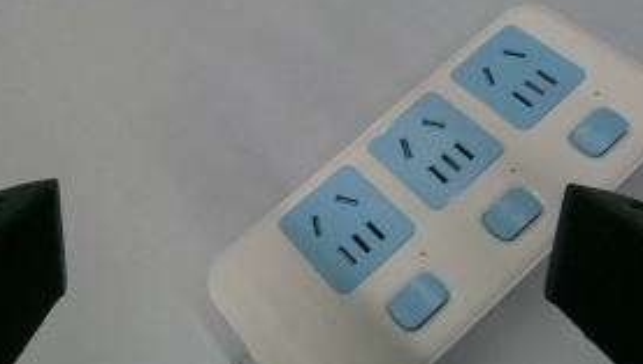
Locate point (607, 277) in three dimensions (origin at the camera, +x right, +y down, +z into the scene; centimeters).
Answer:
(4.5, 1.5, 8.8)

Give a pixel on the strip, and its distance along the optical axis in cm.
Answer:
[444, 216], 17.2 cm

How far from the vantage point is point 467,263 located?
16.7cm

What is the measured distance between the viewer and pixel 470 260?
16.7 cm

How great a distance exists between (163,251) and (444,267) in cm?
11.1

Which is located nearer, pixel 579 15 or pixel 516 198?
pixel 516 198

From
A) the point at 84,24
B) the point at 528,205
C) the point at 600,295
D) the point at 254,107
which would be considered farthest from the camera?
the point at 84,24

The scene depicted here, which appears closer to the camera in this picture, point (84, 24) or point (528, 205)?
point (528, 205)

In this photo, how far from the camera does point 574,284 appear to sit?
95mm

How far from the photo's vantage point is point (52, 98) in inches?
9.46

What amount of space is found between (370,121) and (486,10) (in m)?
0.076

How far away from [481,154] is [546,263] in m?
0.048

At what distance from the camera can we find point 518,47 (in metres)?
0.195

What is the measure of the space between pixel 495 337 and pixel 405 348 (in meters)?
0.044

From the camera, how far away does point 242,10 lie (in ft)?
0.820

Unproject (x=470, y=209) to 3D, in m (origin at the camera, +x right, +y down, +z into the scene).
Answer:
(0.047, 0.009, 0.173)

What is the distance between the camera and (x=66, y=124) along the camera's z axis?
0.233 m

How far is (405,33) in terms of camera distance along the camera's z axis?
0.236 m
